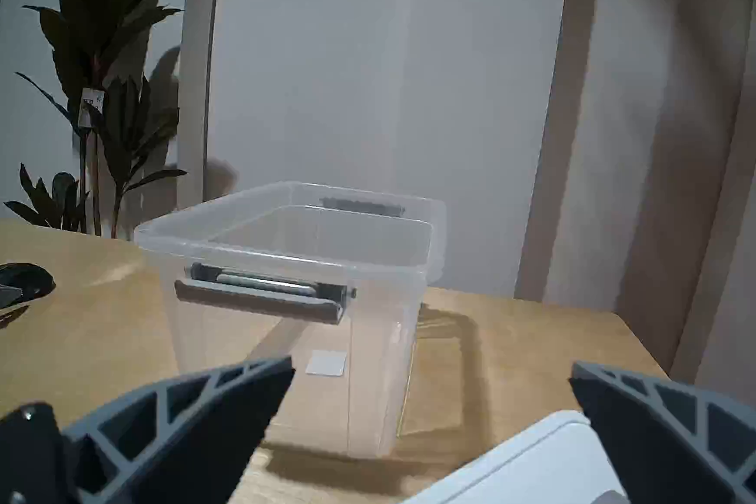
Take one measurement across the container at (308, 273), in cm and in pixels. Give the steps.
Physical size ≈ 16.5 cm
Opposite edges: (164, 298), (414, 330)
Size in the image = √((414 - 164)² + (330 - 298)²) = 252 px
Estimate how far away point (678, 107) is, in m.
1.570
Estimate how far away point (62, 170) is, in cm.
167.6
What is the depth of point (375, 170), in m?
1.651
